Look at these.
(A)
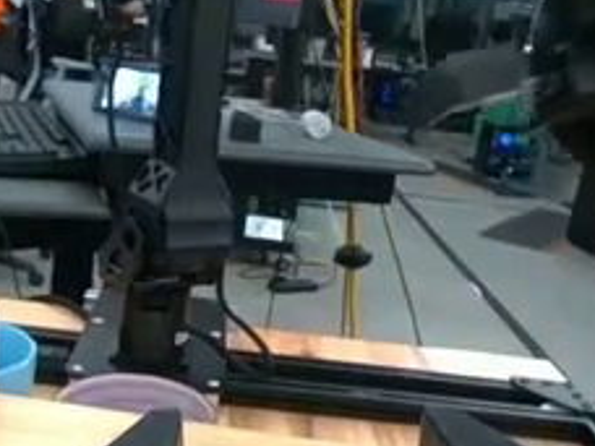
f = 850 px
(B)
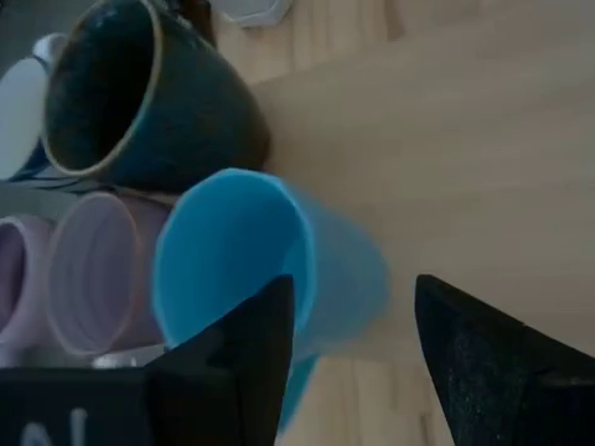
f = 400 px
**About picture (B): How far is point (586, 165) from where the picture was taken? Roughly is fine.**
I'd say 18cm.

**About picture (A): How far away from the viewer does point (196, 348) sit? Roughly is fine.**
Somewhere near 71cm.

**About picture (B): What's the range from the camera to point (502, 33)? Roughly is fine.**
I'd say 21cm.

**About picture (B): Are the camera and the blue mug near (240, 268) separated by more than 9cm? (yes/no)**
Yes

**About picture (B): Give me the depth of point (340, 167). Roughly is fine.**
It's about 25cm away.

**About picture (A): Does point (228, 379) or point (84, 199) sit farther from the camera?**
Point (84, 199) is more distant.

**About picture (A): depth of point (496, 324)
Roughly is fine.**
329cm.

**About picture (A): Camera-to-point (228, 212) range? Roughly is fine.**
That's 66cm.

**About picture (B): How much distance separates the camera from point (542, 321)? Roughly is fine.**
18cm from the camera.

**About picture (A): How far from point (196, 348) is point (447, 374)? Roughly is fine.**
It comes to 24cm.

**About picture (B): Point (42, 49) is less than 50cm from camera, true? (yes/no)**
Yes

